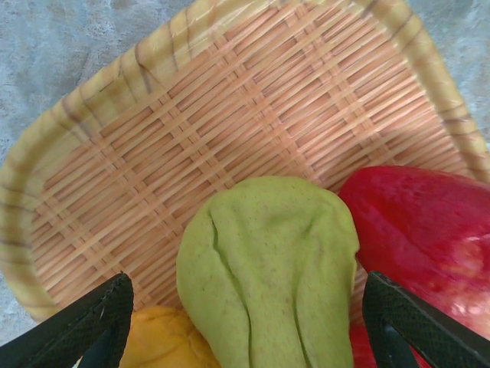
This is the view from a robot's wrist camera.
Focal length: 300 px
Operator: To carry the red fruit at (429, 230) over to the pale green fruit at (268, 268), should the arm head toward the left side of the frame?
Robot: Yes
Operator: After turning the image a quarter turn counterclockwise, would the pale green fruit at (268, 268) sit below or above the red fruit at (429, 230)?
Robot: Below
